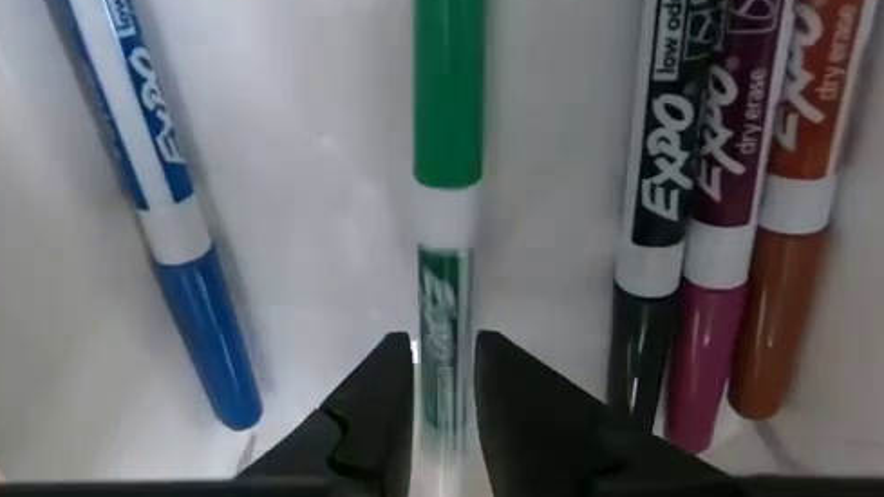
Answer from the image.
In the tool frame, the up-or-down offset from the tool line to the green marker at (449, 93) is 48 mm up.
